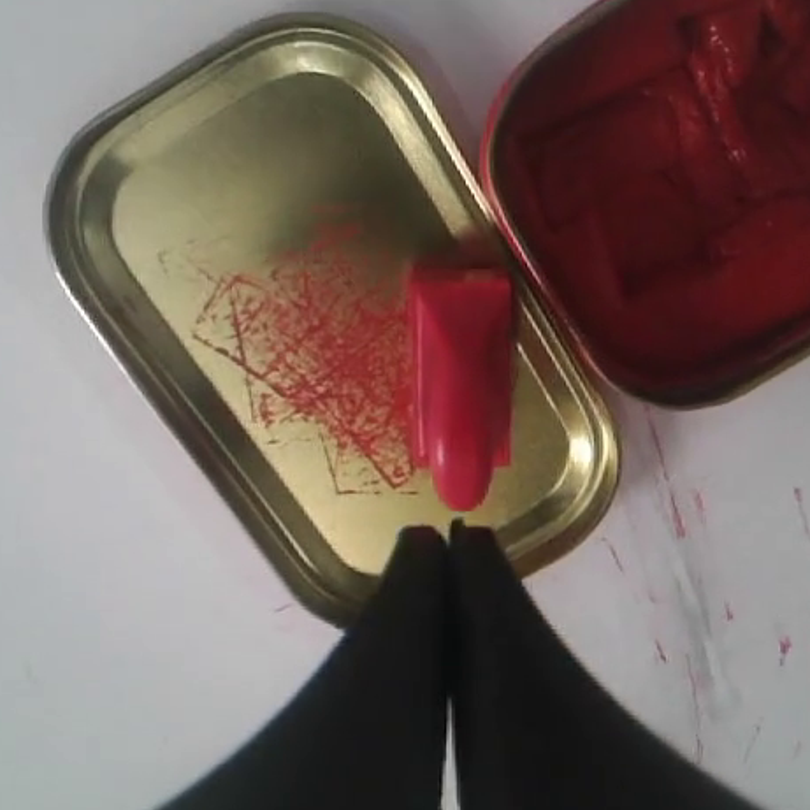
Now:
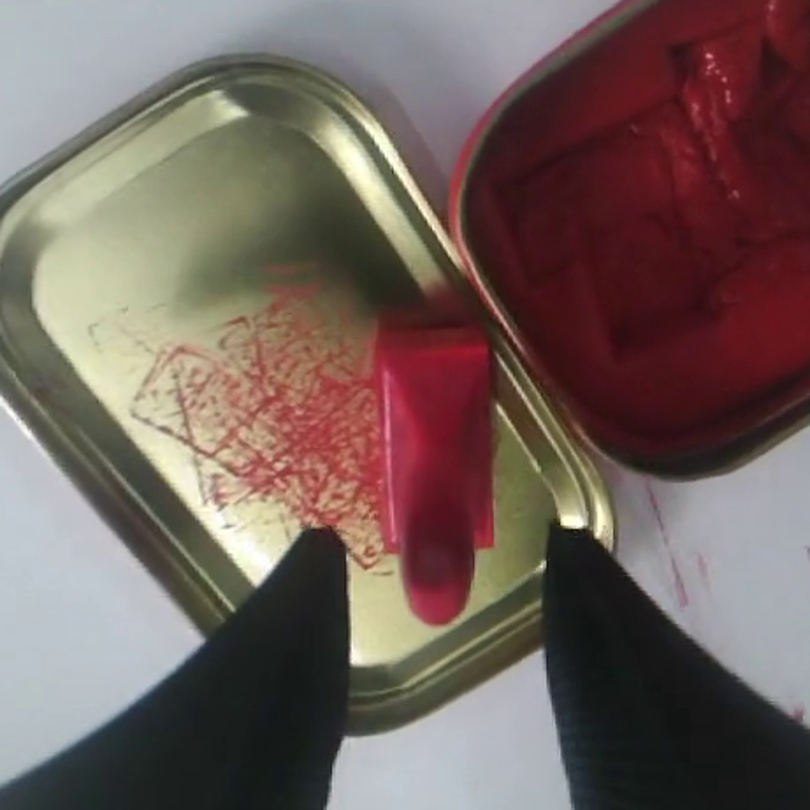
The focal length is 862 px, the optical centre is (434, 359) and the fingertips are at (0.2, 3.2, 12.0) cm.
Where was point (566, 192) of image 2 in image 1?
[583, 147]
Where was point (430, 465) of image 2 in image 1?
[456, 389]
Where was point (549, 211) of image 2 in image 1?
[567, 164]
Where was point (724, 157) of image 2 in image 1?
[726, 120]
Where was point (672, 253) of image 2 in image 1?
[676, 207]
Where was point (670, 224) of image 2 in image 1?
[675, 179]
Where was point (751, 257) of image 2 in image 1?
[748, 213]
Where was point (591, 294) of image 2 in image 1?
[603, 241]
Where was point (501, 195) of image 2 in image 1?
[525, 149]
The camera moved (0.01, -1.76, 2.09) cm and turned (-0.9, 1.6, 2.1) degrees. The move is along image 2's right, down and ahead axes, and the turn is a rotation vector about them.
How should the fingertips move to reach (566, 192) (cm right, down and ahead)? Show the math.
Same point in image 1: (583, 147)
Lens distortion: small
Without the rotation = (583, 147) rotated by (0.9, -1.6, -2.1) degrees = (551, 129)
Parallax in y = 129 − 192 = -63 px
Pixels from centre = 129 − 359 = -230 px
Depth = (focal length × move down − pixels from centre × move ahead) ÷ parallax = (862 × (-1.76) − (-230) × 2.09) ÷ (-63) = (-1517.12 − (-480.7)) ÷ (-63) = -1036.42 ÷ (-63) = 16.5 cm
Right of the camera = (x − centre x) × depth ÷ focal length = (566 − 434) × 16.5 ÷ 862 = 2.5 cm
Down from the camera = (y − centre y) × depth ÷ focal length = (192 − 359) × 16.5 ÷ 862 = -3.2 cm
Offset = (right, down, depth) − fingertips = (2.5, -3.2, 16.5) − (0.2, 3.2, 12.0) = (2.3, -6.4, 4.5) cm
If I closed now, would that point be between the fingertips? no
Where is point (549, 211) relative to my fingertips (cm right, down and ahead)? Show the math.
Same point in image 1: (567, 164)
Lens distortion: small
Without the rotation = (567, 164) rotated by (0.9, -1.6, -2.1) degrees = (535, 146)
Parallax in y = 146 − 211 = -65 px
Pixels from centre = 146 − 359 = -213 px
Depth = (focal length × move down − pixels from centre × move ahead) ÷ parallax = (862 × (-1.76) − (-213) × 2.09) ÷ (-65) = (-1517.12 − (-445.17)) ÷ (-65) = -1071.95 ÷ (-65) = 16.5 cm
Right of the camera = (x − centre x) × depth ÷ focal length = (549 − 434) × 16.5 ÷ 862 = 2.2 cm
Down from the camera = (y − centre y) × depth ÷ focal length = (211 − 359) × 16.5 ÷ 862 = -2.8 cm
Offset = (right, down, depth) − fingertips = (2.2, -2.8, 16.5) − (0.2, 3.2, 12.0) = (2.0, -6.0, 4.5) cm
If I closed now, would that point be between the fingertips? no
